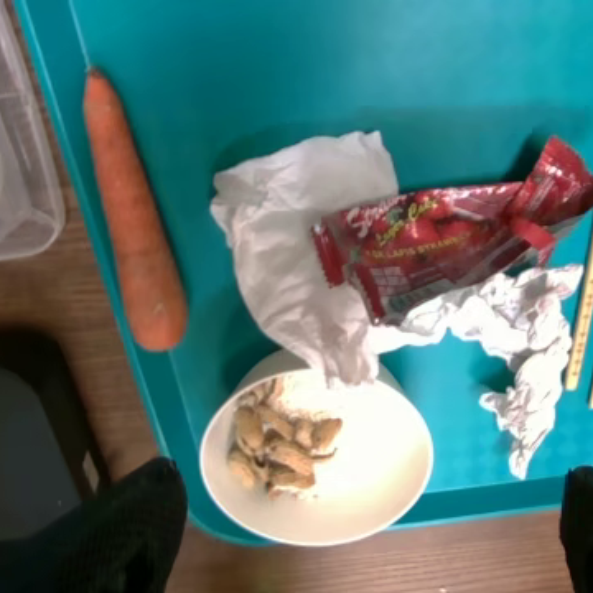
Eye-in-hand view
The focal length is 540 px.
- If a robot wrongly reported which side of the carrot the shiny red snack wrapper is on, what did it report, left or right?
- left
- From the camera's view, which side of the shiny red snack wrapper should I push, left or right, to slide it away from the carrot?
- left
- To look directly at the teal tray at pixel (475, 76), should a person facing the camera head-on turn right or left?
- left
